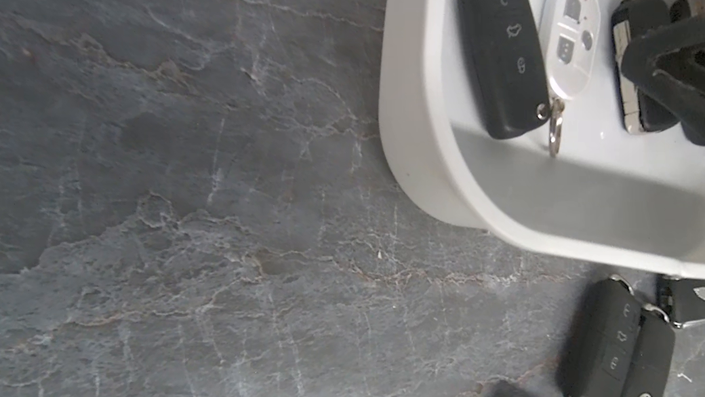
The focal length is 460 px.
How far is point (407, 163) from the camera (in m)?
0.157
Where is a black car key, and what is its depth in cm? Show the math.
Location: (497, 20)
Opposite edges: (467, 57), (539, 39)
Size in pixels = sqrt((539 - 467)^2 + (57 - 39)^2) = 74 px
True size ≈ 3.3 cm
Distance = focal length * true size / size in pixels = 460 * 3.3 / 74 = 20.5 cm
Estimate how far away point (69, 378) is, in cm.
14.6
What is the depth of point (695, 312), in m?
0.262
